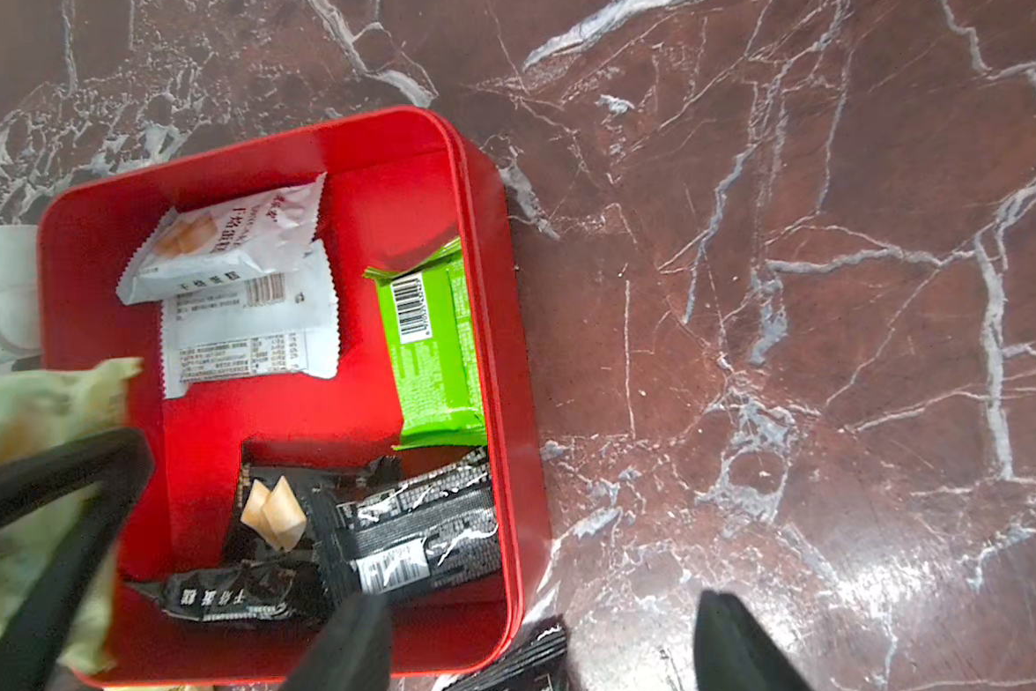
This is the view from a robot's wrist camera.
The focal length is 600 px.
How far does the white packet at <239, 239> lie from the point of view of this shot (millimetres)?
256 mm
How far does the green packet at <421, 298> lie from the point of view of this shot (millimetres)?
252 mm
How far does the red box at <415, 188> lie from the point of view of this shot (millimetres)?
272 mm
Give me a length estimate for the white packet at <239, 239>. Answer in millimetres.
90 mm
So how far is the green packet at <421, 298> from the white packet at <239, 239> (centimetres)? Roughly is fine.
8 cm
